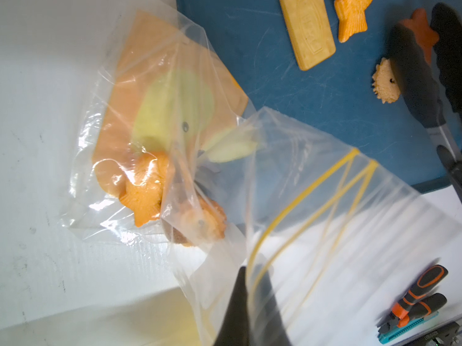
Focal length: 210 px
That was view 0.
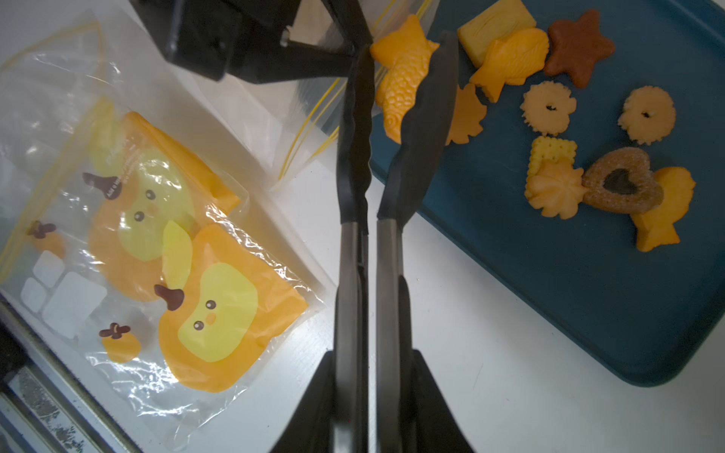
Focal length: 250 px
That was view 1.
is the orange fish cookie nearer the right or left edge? Right.
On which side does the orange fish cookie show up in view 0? Left.
